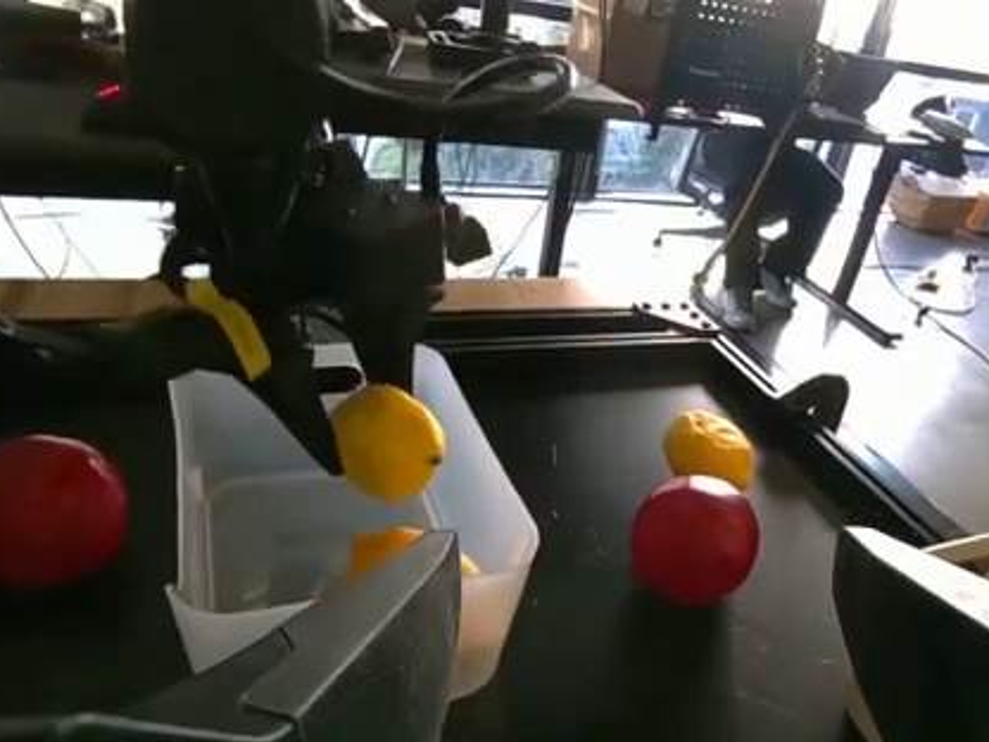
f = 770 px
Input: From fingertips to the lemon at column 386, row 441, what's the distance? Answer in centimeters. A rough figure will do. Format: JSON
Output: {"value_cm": 25}
